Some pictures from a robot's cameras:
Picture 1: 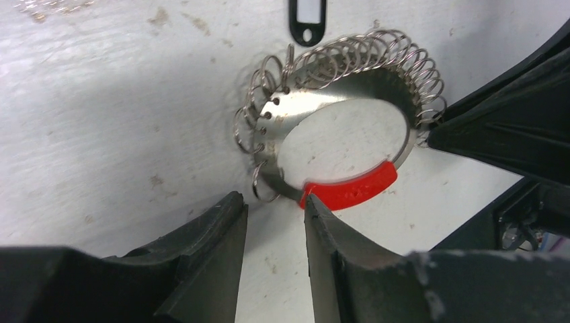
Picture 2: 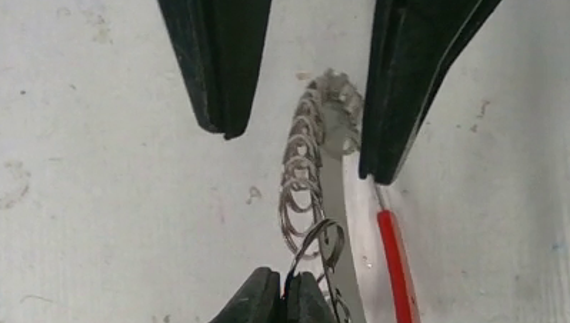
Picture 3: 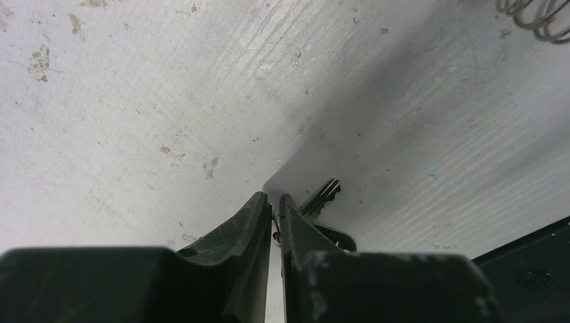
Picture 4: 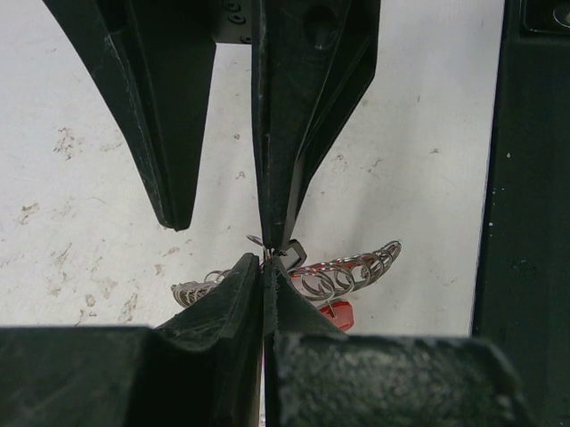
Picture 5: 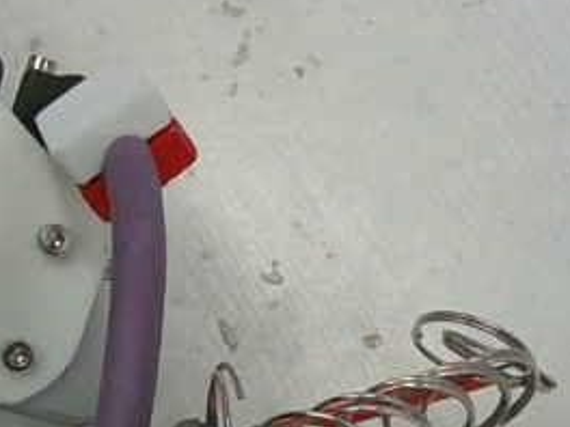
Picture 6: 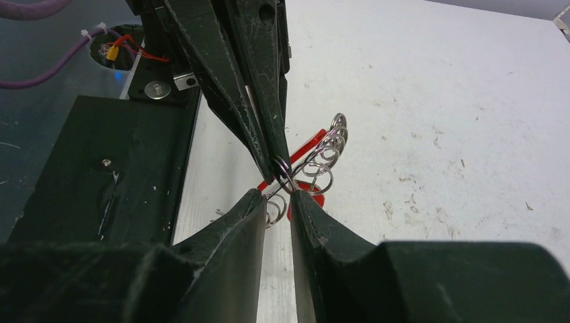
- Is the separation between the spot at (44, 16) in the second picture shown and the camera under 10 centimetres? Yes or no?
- No.
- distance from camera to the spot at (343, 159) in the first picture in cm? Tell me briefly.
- Estimated at 18.4 centimetres.
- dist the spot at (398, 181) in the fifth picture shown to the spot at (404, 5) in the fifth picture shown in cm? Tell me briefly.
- Straight line: 6.4 centimetres.
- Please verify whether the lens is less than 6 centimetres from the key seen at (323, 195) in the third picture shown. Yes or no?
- No.
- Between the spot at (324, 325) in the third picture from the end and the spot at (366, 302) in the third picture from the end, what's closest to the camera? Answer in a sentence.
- The spot at (324, 325) in the third picture from the end is closer to the camera.
